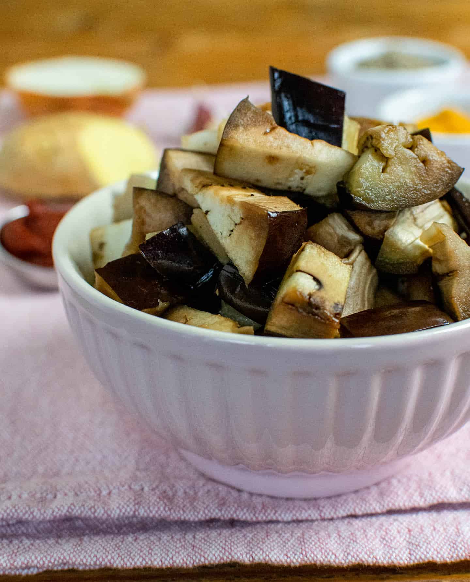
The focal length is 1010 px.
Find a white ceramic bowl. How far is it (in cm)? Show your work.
Position in the image: (388, 80)
Opposite edges: (330, 78), (465, 60)
Apparent size = √((465 − 330)² + (78 − 60)²) = 136 px
Real size ≈ 8.6 cm
Distance = focal length × real size ÷ apparent size = 1010 × 8.6 ÷ 136 = 63.9 cm
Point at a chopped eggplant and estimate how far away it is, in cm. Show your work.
Position in the image: (278, 155)
Opposite edges: (222, 136), (343, 175)
Apparent size = √((343 − 222)² + (175 − 136)²) = 127 px
Real size ≈ 3.6 cm
Distance = focal length × real size ÷ apparent size = 1010 × 3.6 ÷ 127 = 28.6 cm
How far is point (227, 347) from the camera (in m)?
0.256
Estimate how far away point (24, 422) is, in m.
0.341
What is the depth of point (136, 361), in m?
0.275
